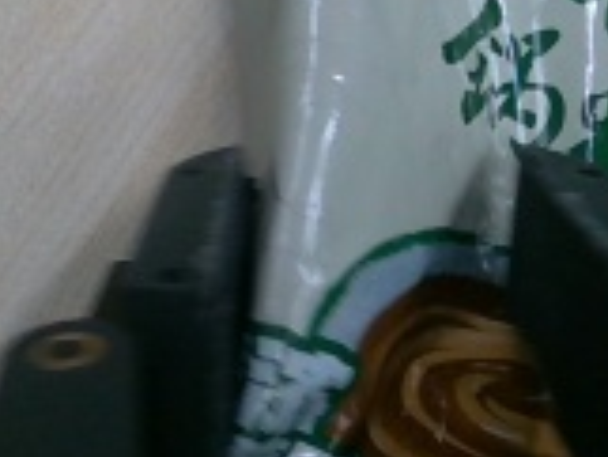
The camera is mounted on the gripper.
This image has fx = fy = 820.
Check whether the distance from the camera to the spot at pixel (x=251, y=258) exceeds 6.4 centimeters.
Yes.

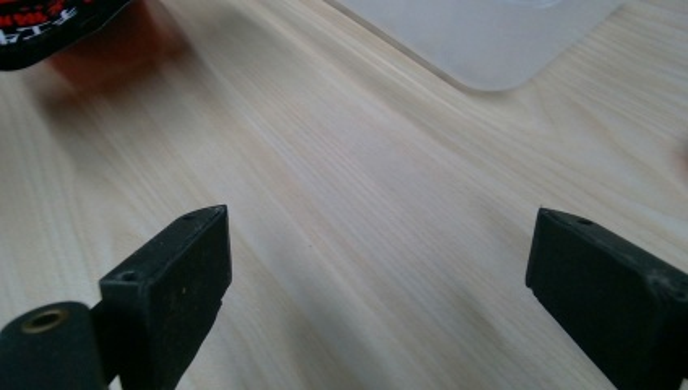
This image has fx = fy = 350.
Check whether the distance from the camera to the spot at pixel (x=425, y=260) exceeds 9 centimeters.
Yes.

